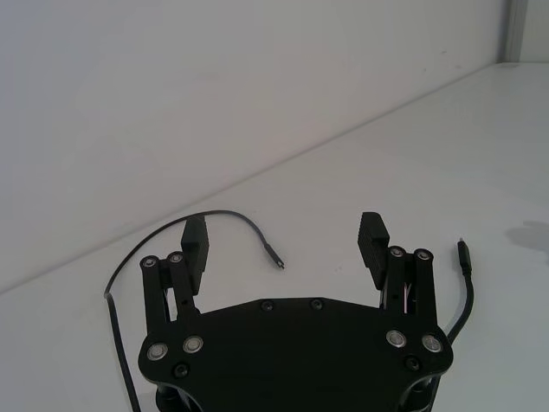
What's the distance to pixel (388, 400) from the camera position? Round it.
around 9 centimetres

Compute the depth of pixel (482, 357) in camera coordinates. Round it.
around 25 centimetres

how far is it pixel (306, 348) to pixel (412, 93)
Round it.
around 74 centimetres

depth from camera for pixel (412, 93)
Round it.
around 73 centimetres

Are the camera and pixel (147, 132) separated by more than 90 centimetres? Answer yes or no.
no

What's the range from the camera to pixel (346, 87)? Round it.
around 62 centimetres

